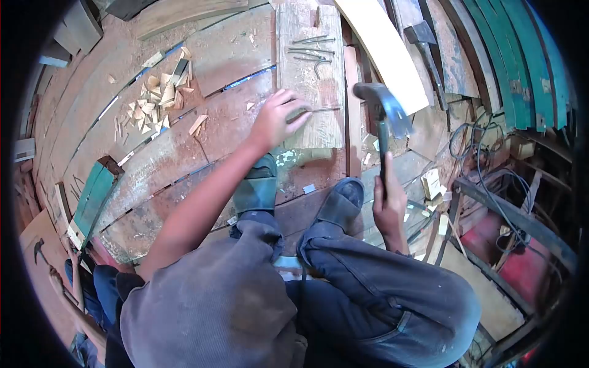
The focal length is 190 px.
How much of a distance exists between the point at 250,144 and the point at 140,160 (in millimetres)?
381

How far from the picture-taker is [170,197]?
1.454 feet

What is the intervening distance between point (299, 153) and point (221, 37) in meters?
0.36

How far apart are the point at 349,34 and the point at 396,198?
0.41 metres

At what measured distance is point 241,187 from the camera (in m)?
0.44

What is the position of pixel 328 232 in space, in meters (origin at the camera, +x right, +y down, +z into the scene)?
(0.064, 0.122, 0.429)

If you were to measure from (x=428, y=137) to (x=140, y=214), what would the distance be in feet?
3.23

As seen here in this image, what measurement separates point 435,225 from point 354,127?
62.4 cm

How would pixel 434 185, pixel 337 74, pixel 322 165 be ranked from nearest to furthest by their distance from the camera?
pixel 337 74, pixel 322 165, pixel 434 185

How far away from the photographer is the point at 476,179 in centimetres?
54.8

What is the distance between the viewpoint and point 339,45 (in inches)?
12.69

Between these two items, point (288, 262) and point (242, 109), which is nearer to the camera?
point (242, 109)

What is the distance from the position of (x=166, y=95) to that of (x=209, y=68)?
132 mm

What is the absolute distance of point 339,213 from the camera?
0.47m

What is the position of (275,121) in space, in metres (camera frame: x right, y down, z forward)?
(-0.043, -0.101, 0.305)

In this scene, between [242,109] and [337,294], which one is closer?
[337,294]

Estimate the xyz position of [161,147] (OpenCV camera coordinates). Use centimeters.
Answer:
(-37.5, -8.8, 39.7)

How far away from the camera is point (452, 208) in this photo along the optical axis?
1.975 feet

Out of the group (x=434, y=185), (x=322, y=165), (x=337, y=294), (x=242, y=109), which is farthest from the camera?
(x=434, y=185)

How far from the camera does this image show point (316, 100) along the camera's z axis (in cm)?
36.1

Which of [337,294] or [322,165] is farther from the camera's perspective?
[322,165]

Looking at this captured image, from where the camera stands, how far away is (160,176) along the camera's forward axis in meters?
0.42

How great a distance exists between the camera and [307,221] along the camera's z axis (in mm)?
539
